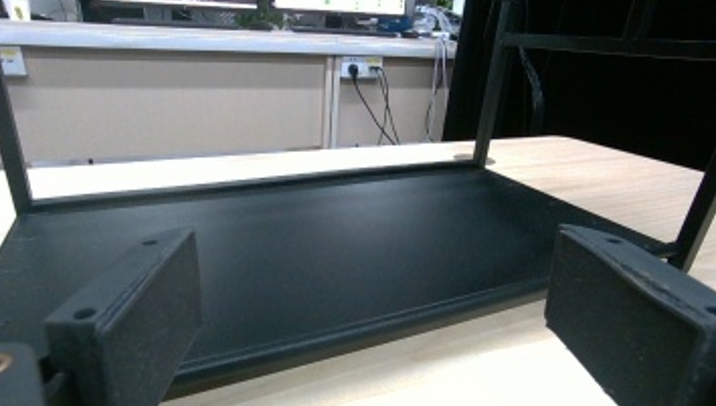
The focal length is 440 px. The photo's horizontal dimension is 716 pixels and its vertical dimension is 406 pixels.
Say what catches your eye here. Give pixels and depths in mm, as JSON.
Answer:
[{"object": "tabletop", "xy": [397, 398], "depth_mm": 154}]

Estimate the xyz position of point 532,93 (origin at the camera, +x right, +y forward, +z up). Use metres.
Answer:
(0.526, 1.359, 0.328)

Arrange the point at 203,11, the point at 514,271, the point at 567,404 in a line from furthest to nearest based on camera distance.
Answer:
the point at 203,11
the point at 514,271
the point at 567,404

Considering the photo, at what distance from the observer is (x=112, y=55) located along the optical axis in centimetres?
124.7

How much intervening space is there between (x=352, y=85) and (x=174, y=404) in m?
1.587

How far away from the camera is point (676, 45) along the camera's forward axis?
25.0 cm

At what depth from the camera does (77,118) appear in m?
1.252

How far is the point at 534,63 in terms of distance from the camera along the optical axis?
1.391 m

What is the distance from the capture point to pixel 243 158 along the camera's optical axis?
438 millimetres

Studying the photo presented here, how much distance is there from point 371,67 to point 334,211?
1.460 meters

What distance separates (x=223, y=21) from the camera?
5.800 ft

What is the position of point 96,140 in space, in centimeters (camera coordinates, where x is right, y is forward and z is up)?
(-79.2, 129.4, 18.9)

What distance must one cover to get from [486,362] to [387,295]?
5.1cm

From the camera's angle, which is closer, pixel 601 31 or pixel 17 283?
pixel 17 283

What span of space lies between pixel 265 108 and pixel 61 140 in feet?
2.059

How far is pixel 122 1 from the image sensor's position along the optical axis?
1555 mm

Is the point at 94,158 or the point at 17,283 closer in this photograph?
the point at 17,283

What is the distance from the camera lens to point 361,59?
1.630m
